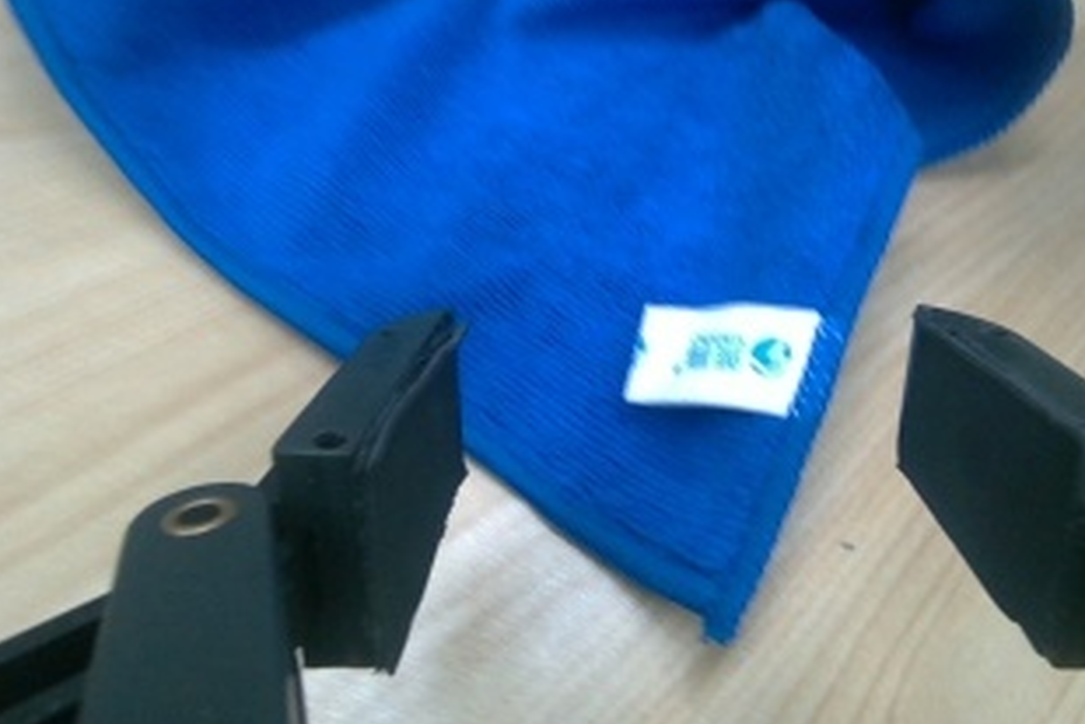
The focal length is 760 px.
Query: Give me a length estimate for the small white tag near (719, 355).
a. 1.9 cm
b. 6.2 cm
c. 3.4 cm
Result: c
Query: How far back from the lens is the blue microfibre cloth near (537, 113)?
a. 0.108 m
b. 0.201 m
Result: b
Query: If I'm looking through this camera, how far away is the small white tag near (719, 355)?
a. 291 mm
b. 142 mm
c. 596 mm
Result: b
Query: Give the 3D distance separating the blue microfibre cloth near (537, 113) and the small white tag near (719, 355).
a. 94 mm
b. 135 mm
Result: a
